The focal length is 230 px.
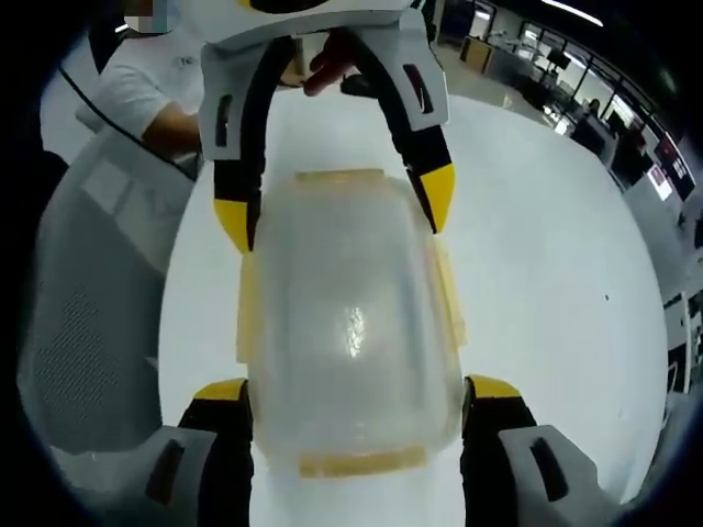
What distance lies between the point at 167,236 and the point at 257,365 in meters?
0.22

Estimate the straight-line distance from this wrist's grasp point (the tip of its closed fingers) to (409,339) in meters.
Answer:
0.03

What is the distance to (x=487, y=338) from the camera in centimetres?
17.8

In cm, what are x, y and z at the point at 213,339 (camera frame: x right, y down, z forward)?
(-12.3, 6.0, 17.0)

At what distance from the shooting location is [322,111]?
0.31 m

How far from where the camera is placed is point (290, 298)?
14.1cm

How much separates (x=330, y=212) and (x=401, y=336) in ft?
0.32

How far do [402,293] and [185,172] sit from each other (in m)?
0.32

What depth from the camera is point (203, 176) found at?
0.25 metres

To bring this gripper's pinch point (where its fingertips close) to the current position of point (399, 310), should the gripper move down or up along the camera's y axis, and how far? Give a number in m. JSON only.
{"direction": "up", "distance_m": 0.031}

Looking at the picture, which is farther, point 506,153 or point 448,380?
point 506,153

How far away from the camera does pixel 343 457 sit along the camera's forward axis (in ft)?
0.31

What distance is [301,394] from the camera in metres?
0.12

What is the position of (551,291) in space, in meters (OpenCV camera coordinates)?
(0.230, 0.024, 0.199)

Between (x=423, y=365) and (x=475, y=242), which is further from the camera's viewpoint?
(x=475, y=242)

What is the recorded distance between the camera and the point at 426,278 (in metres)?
0.15

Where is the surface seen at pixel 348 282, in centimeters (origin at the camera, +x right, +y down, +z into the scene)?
(-0.4, 0.8, 14.7)

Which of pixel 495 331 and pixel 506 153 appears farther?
pixel 506 153

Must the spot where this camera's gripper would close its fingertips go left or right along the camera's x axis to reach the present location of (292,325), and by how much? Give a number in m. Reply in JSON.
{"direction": "left", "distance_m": 0.049}

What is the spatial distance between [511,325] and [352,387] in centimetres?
16.6

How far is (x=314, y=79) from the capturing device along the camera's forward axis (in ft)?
0.34

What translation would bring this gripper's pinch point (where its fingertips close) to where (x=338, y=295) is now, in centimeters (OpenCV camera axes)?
(-2.1, -4.0, 1.5)

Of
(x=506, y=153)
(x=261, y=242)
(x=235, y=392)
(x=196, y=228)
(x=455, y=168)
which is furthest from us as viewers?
(x=506, y=153)

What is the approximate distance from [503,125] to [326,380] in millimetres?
545

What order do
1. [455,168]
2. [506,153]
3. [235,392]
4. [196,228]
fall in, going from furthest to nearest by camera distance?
[506,153] → [455,168] → [196,228] → [235,392]

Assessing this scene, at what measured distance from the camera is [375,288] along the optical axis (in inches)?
5.75

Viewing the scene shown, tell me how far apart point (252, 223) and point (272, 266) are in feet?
0.11
